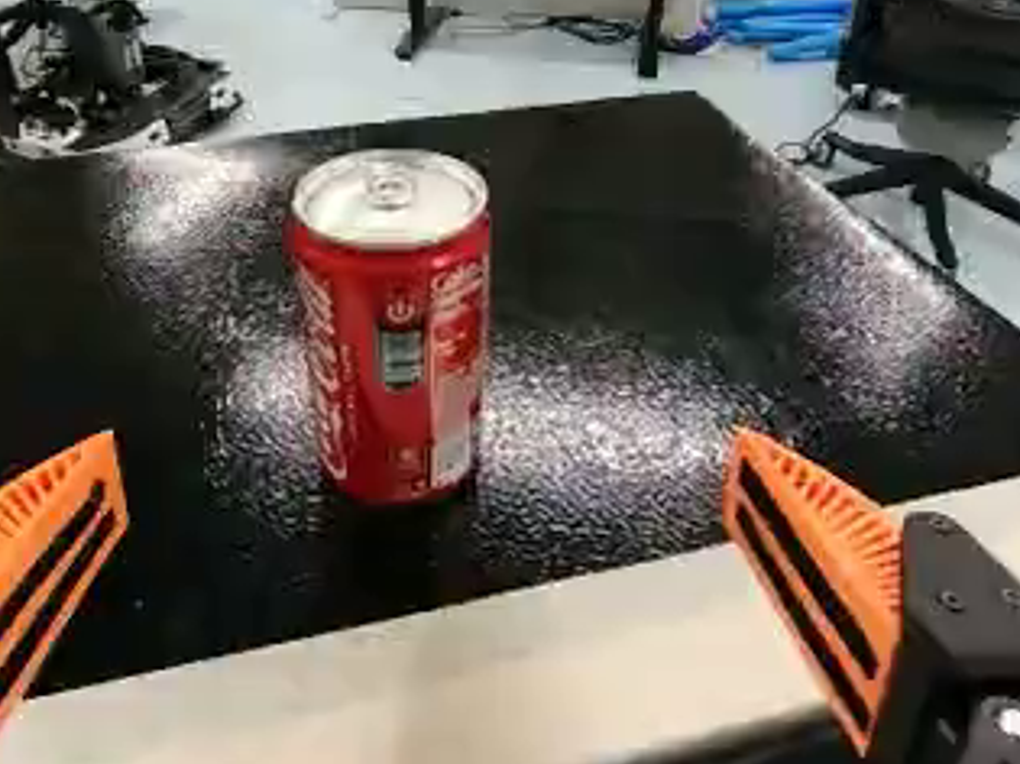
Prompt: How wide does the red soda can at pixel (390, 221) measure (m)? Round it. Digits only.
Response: 0.05

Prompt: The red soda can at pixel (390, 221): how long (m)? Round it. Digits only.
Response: 0.11

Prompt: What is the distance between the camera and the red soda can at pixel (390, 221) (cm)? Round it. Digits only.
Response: 21

